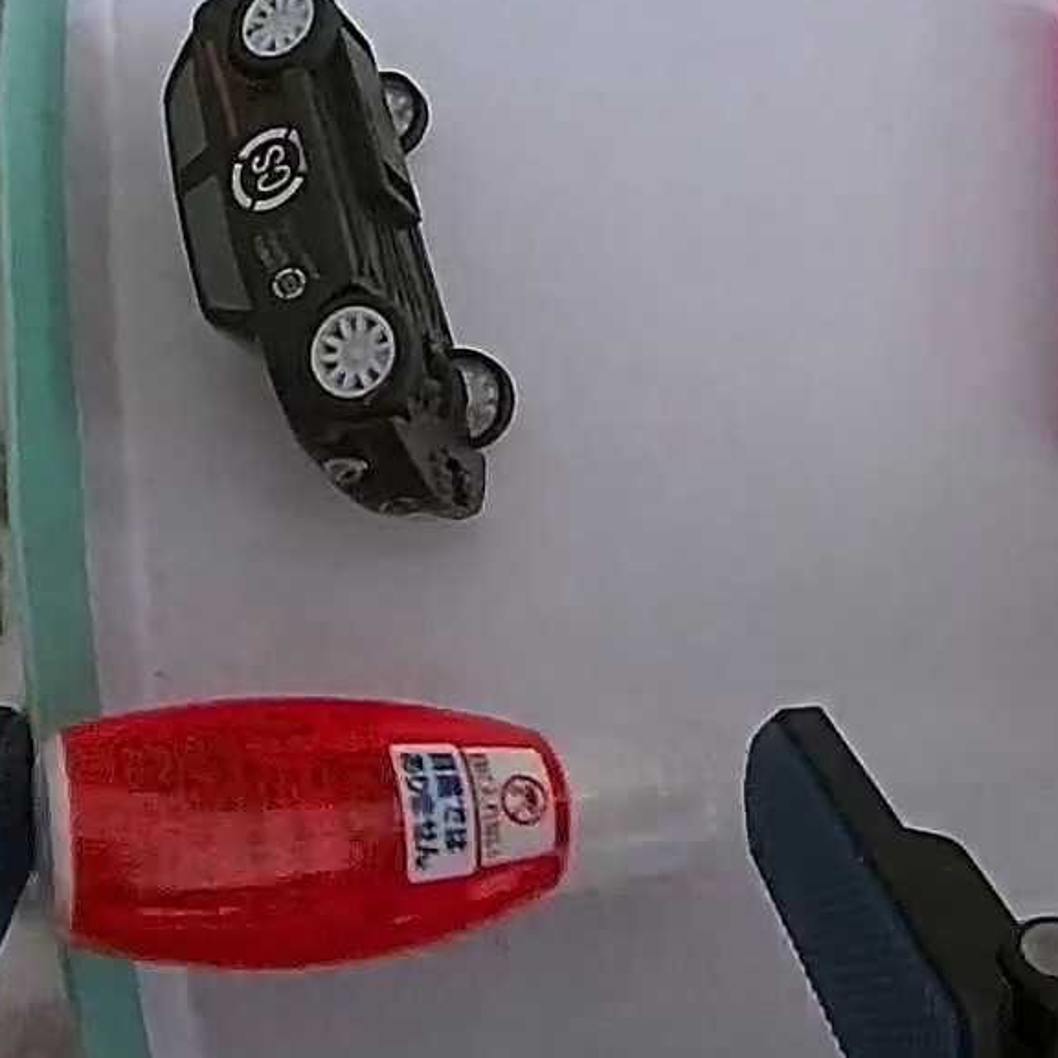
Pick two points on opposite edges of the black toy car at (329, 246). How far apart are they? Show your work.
True size ≈ 2.9 cm
Opposite edges: (192, 290), (419, 219)
Size in the image = sqrt((419 - 192)^2 + (290 - 219)^2) = 238 px
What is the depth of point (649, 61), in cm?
16.4
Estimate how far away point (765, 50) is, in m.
0.165
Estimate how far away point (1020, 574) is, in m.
0.144
